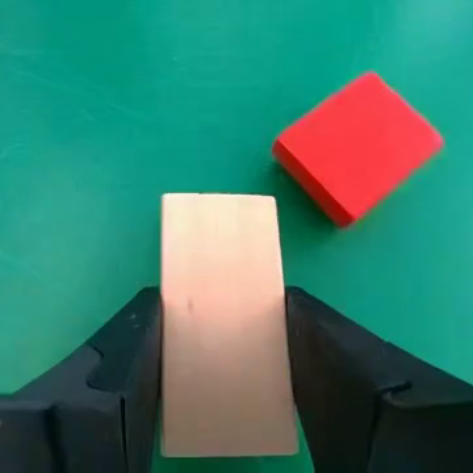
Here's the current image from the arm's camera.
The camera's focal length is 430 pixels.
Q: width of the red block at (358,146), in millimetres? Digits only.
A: 33
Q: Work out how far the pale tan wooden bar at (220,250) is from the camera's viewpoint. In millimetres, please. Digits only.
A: 96
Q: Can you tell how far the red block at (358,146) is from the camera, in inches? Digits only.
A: 4.0
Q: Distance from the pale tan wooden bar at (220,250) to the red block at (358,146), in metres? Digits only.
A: 0.043
